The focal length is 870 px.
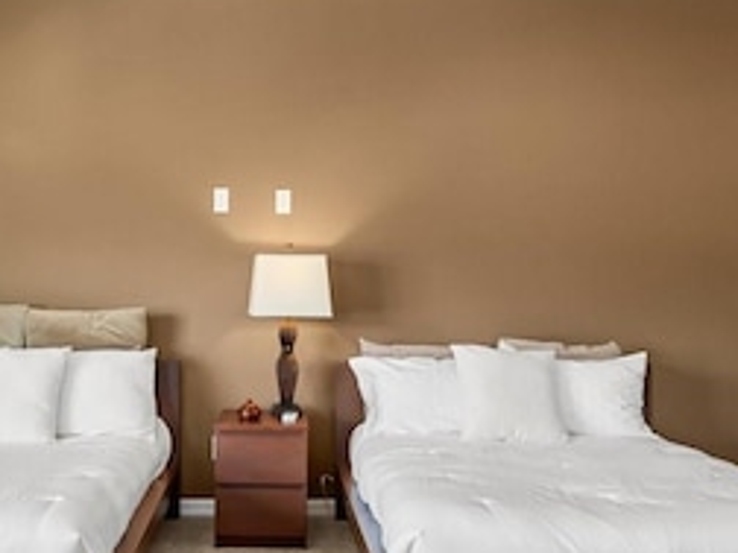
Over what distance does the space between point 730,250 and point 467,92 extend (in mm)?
1542

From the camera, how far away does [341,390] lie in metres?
4.23

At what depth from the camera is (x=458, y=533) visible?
2463 mm

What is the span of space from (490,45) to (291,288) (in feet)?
5.32

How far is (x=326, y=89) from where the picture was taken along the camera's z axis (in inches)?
171

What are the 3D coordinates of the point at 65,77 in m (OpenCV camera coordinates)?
(-1.53, -1.00, 4.18)

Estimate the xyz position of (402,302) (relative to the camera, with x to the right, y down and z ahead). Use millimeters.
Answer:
(148, 134, 4396)

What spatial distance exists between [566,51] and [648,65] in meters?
0.42

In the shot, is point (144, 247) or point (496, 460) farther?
point (144, 247)

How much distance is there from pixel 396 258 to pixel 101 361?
1.54 meters

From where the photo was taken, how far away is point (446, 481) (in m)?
2.95

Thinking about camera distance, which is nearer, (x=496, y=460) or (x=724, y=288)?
(x=496, y=460)

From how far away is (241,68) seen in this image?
428 centimetres

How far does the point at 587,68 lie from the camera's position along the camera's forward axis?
14.8 ft

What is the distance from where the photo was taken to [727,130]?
15.1ft

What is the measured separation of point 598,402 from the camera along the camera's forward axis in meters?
3.90

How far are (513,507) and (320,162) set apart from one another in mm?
2219

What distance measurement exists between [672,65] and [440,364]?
1.96 metres

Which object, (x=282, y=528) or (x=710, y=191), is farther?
(x=710, y=191)

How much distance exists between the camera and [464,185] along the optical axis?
4.44m

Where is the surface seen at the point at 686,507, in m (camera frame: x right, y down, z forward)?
(0.94, 0.70, 2.72)
